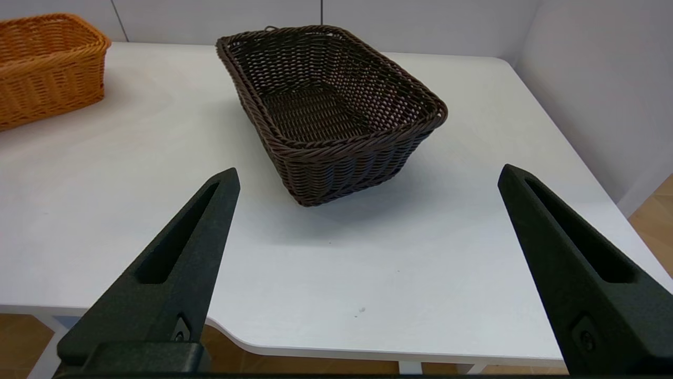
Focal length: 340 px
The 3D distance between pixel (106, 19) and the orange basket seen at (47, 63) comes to 330 mm.
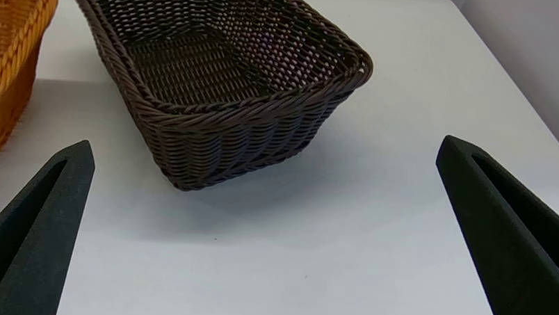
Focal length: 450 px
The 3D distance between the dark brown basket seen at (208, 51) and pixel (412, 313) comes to 370 mm.
